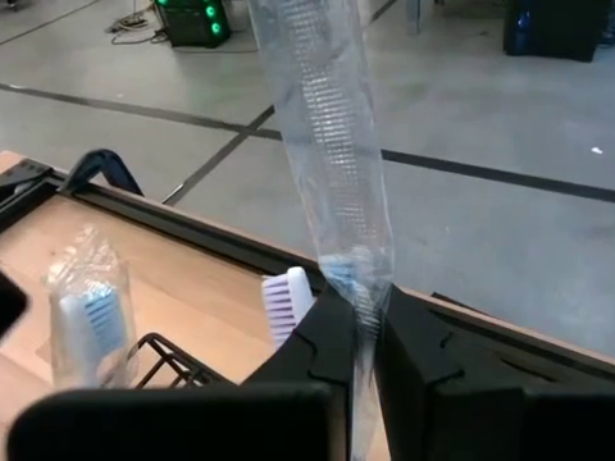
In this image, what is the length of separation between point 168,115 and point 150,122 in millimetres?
110

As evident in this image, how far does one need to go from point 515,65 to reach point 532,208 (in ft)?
3.814

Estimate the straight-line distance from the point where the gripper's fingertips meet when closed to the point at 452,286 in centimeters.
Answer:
130.2

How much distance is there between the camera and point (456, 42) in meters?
2.563

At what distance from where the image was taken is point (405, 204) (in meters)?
1.626

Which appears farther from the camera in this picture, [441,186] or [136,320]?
[441,186]

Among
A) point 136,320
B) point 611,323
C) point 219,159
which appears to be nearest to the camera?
point 136,320

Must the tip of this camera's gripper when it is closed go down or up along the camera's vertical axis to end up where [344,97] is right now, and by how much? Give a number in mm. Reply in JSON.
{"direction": "up", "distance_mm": 47}

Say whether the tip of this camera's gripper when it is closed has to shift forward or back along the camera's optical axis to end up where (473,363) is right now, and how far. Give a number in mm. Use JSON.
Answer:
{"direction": "back", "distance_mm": 45}

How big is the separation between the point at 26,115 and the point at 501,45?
311.4 cm

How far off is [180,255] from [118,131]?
236.8 cm

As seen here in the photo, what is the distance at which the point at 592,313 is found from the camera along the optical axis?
116.5cm

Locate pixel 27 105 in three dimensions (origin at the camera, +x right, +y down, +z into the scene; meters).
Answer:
(-1.971, -0.881, 2.982)

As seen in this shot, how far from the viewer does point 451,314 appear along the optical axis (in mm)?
285

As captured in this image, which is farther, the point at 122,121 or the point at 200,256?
the point at 122,121

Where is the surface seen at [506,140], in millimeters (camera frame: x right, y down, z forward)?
(881, -399, 1791)

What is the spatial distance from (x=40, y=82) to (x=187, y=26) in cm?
123.8

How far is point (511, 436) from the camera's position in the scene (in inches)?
1.58

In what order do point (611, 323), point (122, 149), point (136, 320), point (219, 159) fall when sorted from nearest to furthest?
1. point (136, 320)
2. point (611, 323)
3. point (219, 159)
4. point (122, 149)

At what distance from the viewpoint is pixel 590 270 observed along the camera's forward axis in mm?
1261

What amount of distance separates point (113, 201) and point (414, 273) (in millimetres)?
1091

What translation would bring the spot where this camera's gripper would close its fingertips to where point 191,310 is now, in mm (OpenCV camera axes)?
(-112, 50, 245)

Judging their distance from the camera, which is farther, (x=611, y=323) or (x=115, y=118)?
(x=115, y=118)

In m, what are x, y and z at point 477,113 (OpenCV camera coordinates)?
(0.828, -0.572, 1.982)

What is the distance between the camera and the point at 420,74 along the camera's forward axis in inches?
92.49

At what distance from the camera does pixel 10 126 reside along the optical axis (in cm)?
278.0

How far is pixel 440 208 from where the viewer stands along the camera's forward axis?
1.574 metres
